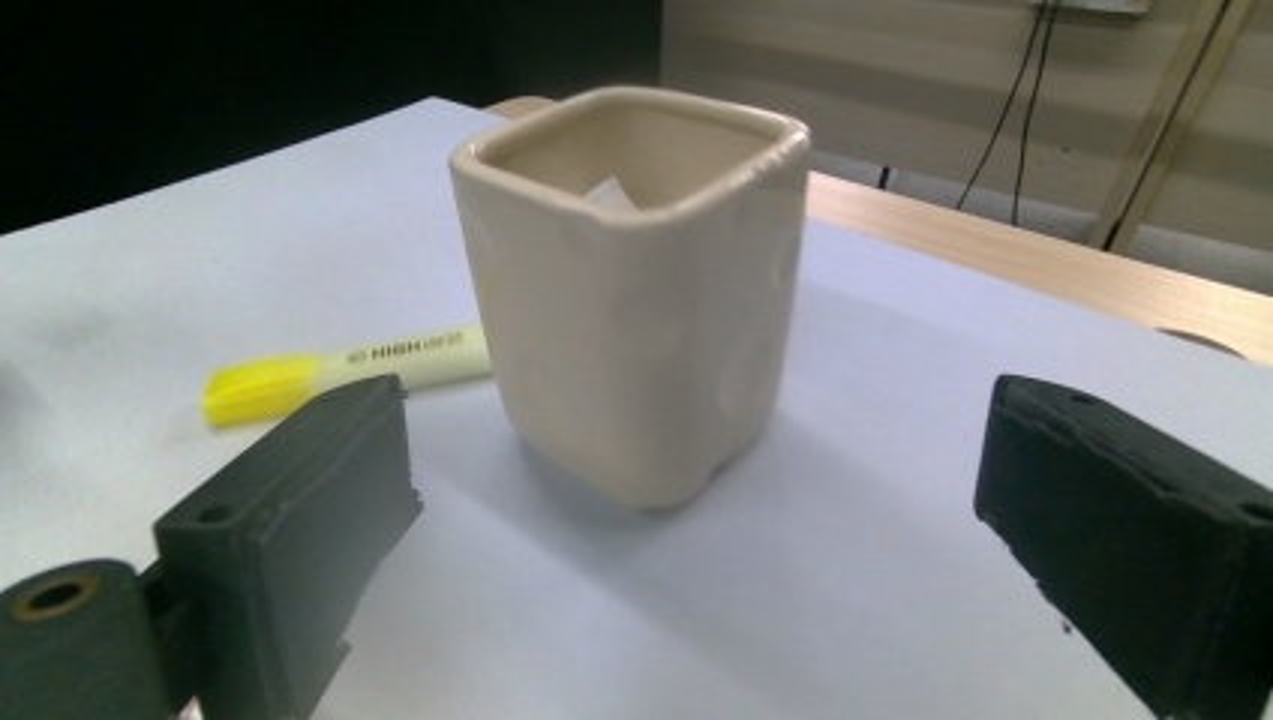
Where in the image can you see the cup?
<641, 286>

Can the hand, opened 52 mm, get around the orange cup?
Orange cup not visible.

